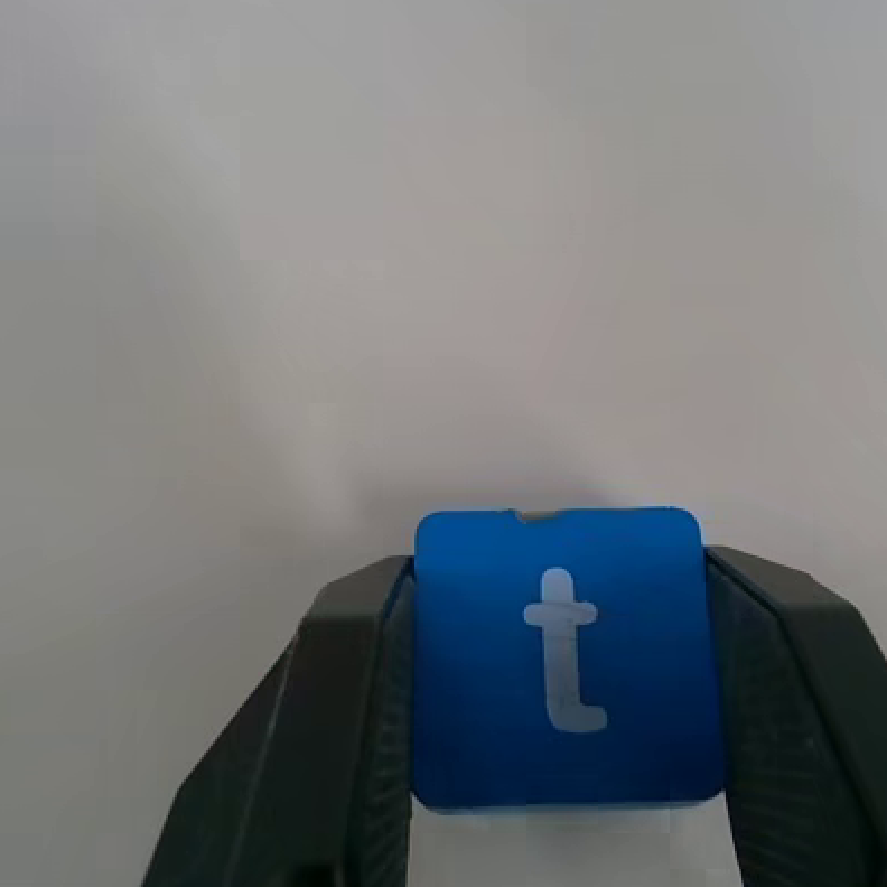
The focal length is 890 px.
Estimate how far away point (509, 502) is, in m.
0.123
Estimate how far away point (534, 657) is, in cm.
9.2
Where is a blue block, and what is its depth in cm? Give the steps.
Pixel: (563, 688)
Opposite edges: (560, 513), (569, 804)
Apparent size = √((569 − 560)² + (804 − 513)²) = 291 px
Actual size ≈ 3.0 cm
Depth = focal length × actual size ÷ apparent size = 890 × 3.0 ÷ 291 = 9.2 cm
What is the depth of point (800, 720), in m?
0.068
